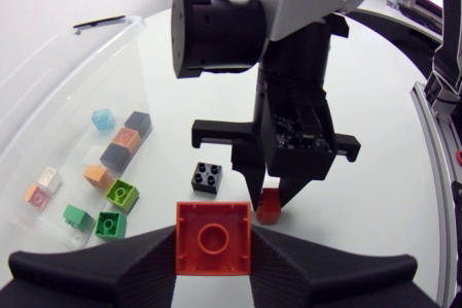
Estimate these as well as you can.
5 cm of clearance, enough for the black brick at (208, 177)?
yes
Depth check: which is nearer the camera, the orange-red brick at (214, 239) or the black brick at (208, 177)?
the orange-red brick
